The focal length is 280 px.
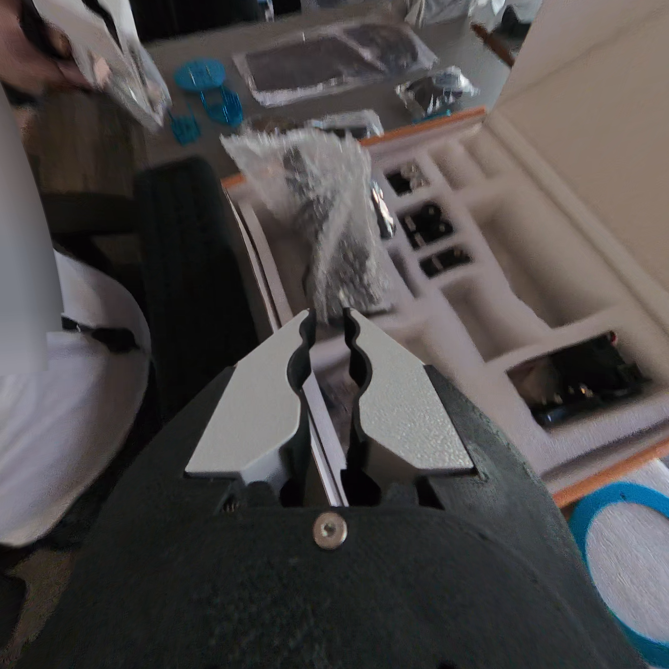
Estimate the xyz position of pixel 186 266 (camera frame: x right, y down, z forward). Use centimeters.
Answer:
(-16.1, -7.4, 30.5)

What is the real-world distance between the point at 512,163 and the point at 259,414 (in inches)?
13.40

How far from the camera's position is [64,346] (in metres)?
0.28

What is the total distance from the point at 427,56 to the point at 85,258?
2.406ft

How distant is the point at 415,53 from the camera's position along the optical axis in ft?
1.53

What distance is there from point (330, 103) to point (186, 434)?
521 millimetres

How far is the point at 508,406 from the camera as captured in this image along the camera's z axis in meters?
0.20

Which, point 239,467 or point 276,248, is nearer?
point 239,467

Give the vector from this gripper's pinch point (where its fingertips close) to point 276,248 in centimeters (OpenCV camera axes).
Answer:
(-6.5, -8.6, 17.2)

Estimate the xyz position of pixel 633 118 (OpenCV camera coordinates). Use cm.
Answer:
(26.5, -19.1, 24.9)

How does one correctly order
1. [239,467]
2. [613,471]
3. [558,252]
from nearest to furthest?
[239,467] < [613,471] < [558,252]

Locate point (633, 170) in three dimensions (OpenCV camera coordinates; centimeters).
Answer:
(25.6, -14.0, 24.0)

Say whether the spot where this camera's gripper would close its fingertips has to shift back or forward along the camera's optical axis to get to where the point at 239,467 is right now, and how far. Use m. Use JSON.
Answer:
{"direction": "back", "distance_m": 0.089}

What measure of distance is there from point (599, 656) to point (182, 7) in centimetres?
156.6

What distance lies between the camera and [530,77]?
278 mm

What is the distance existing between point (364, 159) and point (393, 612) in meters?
0.21

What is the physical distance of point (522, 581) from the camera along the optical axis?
0.145 feet

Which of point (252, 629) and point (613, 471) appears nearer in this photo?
point (252, 629)

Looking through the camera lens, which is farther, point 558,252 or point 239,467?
point 558,252

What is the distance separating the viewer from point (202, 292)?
0.962 feet

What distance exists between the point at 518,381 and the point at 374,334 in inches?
8.26

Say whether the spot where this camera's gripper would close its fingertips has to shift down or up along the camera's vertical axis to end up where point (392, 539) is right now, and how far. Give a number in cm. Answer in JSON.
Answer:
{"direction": "down", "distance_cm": 4.9}

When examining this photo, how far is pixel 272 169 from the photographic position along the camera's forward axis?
0.20 meters

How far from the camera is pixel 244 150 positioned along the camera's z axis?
0.647 ft

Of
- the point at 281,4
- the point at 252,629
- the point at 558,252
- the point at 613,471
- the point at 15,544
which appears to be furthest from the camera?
the point at 281,4

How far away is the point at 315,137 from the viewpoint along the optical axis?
0.615 feet

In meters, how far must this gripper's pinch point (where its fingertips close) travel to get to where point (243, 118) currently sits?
0.43
